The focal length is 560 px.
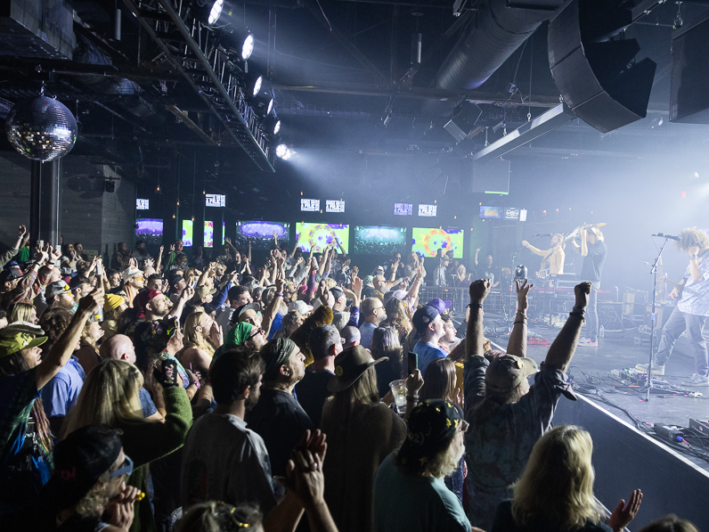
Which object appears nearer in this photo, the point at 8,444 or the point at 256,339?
the point at 8,444

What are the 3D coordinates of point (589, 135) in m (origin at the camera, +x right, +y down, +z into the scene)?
(6.11, -3.40, 14.00)

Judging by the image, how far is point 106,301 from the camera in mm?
5244

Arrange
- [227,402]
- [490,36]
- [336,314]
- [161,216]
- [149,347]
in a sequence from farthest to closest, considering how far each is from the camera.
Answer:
[161,216], [490,36], [336,314], [149,347], [227,402]

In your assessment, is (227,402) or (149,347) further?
(149,347)

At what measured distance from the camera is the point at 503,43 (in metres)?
5.89

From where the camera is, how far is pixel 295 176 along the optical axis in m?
18.3

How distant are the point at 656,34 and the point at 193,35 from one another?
6.15m

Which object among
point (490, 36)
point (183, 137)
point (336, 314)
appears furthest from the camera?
point (183, 137)

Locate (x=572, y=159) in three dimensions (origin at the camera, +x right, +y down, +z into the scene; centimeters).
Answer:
(668, -324, 1655)

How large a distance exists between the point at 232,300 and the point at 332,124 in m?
11.0

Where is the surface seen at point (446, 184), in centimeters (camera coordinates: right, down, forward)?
(301, -263, 1787)

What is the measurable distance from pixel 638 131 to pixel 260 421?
43.4 ft

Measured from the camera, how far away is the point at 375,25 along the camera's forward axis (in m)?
8.50

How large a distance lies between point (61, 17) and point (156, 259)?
38.1ft

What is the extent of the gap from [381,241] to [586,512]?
55.4 feet

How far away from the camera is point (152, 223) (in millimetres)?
18065

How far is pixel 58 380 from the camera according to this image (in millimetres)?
2805

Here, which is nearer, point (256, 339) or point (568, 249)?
point (256, 339)

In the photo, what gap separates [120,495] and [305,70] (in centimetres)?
961

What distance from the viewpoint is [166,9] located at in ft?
16.4

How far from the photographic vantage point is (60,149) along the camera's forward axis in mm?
5944

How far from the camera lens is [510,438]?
7.58 ft
